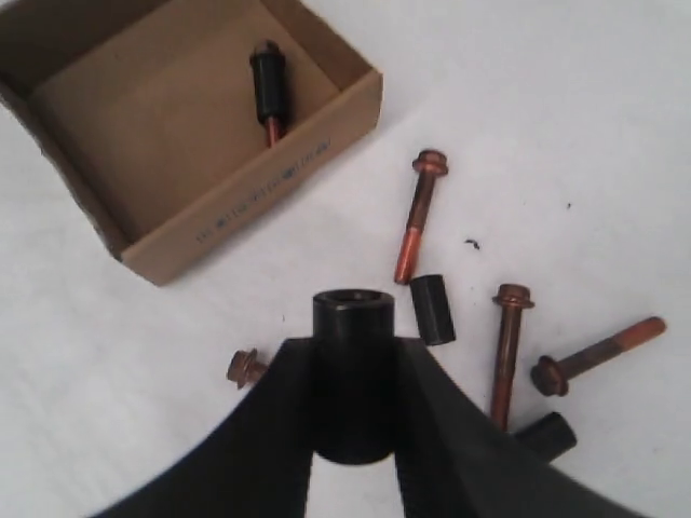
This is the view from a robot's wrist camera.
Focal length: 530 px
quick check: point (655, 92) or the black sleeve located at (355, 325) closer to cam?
black sleeve located at (355, 325)

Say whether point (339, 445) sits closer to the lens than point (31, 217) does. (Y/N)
Y

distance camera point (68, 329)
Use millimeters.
258

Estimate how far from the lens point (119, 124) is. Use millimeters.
286

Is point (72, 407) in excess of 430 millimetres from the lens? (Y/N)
N

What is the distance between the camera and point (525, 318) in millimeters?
261

